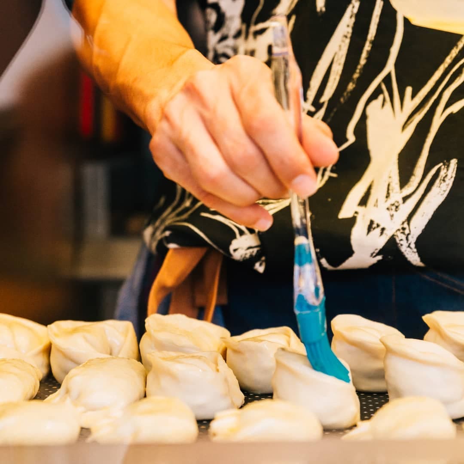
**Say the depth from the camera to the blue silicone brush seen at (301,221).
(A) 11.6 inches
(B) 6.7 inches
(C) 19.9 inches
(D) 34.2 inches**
(C)

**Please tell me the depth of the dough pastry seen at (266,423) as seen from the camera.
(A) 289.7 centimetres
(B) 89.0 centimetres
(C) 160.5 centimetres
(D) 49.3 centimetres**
(D)

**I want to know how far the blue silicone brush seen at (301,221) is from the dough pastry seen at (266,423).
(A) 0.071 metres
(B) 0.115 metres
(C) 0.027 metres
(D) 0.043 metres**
(B)

